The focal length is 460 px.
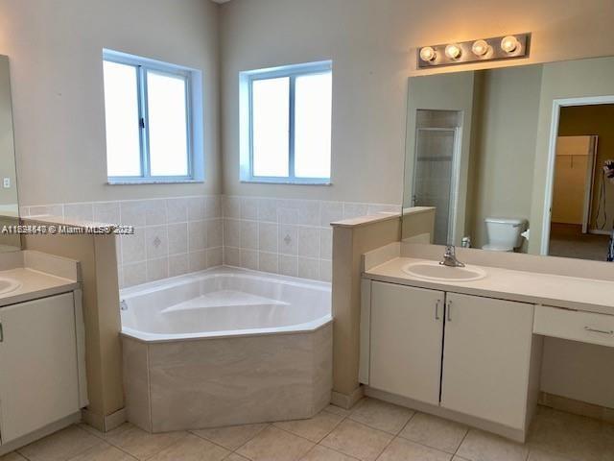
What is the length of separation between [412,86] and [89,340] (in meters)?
2.30

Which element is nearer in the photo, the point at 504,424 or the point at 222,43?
the point at 504,424

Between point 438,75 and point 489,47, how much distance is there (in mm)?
305

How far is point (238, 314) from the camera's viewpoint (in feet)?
10.8

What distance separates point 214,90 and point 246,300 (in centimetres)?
168

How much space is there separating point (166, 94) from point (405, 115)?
179 cm

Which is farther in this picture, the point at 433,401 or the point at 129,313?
the point at 129,313

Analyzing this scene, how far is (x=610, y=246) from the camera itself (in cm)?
232

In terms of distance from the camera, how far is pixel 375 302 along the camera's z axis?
245 centimetres

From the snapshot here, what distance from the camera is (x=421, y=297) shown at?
2.30 metres

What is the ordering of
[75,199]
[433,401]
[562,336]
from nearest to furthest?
[562,336] → [433,401] → [75,199]

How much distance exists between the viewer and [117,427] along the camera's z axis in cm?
227

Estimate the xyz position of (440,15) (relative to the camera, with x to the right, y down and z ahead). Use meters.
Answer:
(0.79, -1.27, 2.71)

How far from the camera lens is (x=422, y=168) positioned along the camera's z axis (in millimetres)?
2844

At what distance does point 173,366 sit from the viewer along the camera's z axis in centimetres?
221

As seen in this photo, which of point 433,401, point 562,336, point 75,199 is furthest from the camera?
point 75,199

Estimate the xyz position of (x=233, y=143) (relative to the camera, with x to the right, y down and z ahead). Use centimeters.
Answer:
(-59, -70, 370)

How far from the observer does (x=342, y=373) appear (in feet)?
8.16

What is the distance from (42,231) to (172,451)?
1.29m

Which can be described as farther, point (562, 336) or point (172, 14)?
point (172, 14)

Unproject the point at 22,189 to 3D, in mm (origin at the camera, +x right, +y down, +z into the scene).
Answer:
(-1604, -230, 2582)

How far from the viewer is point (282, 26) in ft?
11.0

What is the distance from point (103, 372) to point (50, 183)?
1.20 meters
